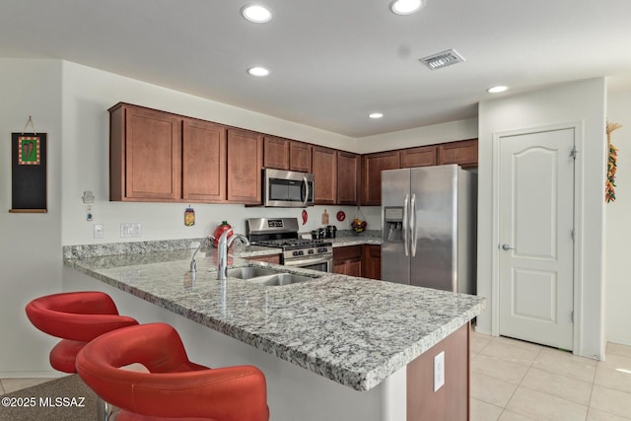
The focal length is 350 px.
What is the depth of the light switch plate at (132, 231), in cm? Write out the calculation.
Edge pixels: (120, 230), (141, 230)
Physical size: about 18.7 cm
Size in pixels = 141 - 120 = 21 px
Distance = focal length * physical size / size in pixels = 350 * 18.7 / 21 = 311.7 cm
